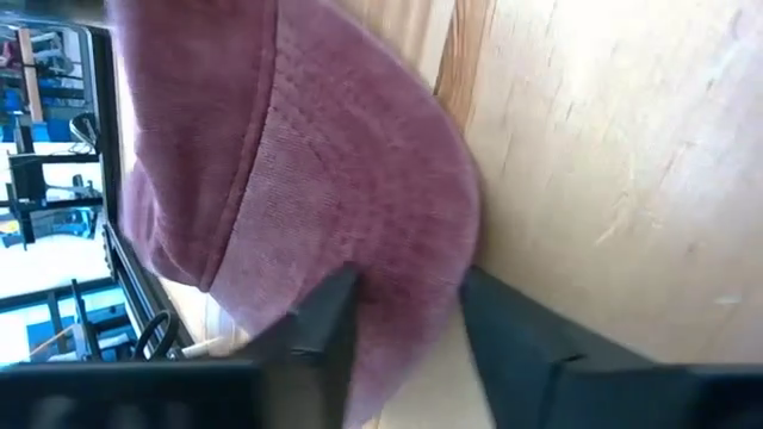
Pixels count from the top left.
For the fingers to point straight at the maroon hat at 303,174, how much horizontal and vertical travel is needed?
36 mm left; 26 mm up
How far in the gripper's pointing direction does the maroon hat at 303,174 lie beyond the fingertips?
24 mm
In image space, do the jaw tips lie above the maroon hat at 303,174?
no
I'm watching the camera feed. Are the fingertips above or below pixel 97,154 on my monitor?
below
